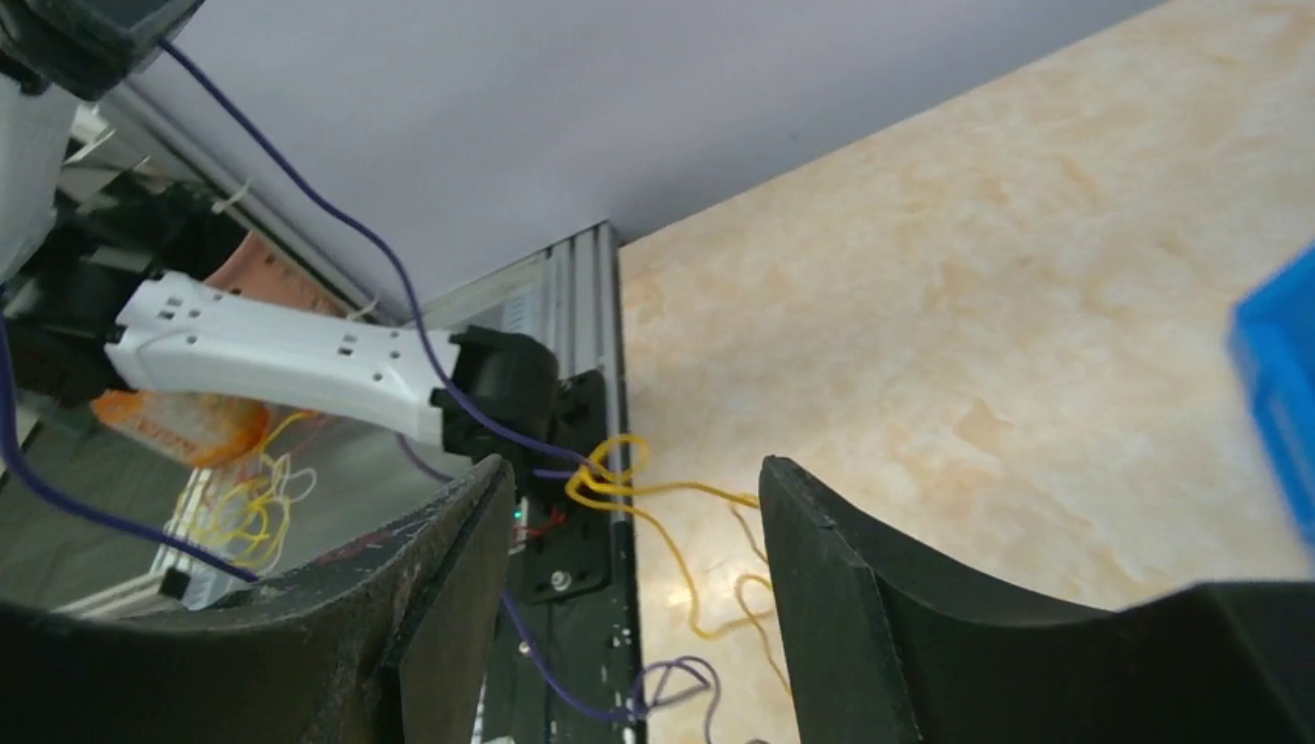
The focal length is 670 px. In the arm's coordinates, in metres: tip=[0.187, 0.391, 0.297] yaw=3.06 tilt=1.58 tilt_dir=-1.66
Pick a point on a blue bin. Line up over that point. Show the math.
Blue bin: pixel (1272, 341)
Where the gripper would land: (875, 741)
Error right in the picture: about 0.229 m
Error up in the picture: about 0.134 m
Picture right, in the arm's axes = (cos(yaw), sin(yaw)) = (cos(3.06), sin(3.06)) = (-0.997, 0.082)
Picture up, in the arm's axes = (-sin(yaw), cos(yaw)) = (-0.082, -0.997)
Move = error right * picture right + error up * picture up = 0.229 * (-0.997, 0.082) + 0.134 * (-0.082, -0.997) = (-0.239, -0.115) m
New position = tip + move = (0.187, 0.391) + (-0.239, -0.115) = (-0.052, 0.276) m
Distance to move = sqrt((-0.239)^2 + (-0.115)^2) = 0.265 m
Lined up to begin with (within 0.02 m)? 0.265 >= 0.02, so no
